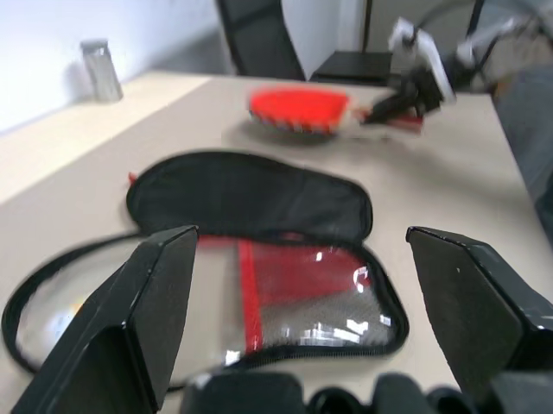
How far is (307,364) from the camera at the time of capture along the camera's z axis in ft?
0.767

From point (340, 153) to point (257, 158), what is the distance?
114mm

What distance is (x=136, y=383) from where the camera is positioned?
0.064m

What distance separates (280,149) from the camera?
1.612ft

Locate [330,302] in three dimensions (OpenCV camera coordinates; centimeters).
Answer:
(4.1, 7.4, 26.8)

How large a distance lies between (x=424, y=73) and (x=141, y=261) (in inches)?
17.95

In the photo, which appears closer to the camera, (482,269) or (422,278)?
(482,269)

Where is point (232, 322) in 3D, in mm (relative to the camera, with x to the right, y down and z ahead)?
(-35, 87, 260)

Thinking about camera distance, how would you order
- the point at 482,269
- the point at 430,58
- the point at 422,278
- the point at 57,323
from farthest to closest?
the point at 430,58 → the point at 57,323 → the point at 422,278 → the point at 482,269

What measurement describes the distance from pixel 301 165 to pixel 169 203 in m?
0.177

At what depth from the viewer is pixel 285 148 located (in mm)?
493

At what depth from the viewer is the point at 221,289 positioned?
286 mm

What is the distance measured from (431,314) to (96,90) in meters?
0.855

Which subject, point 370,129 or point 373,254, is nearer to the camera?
point 373,254

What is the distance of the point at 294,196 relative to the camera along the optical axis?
1.291 feet

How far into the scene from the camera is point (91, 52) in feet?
2.350

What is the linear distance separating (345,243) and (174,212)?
0.618 ft

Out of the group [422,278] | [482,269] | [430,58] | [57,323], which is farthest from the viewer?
[430,58]

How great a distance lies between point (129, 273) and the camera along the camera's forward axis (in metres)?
0.067

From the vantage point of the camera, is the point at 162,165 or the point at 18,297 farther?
the point at 162,165

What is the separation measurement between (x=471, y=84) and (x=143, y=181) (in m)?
0.432

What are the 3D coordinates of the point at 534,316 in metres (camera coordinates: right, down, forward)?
(0.045, 0.019, 0.058)

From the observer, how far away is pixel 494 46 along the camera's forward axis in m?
0.385
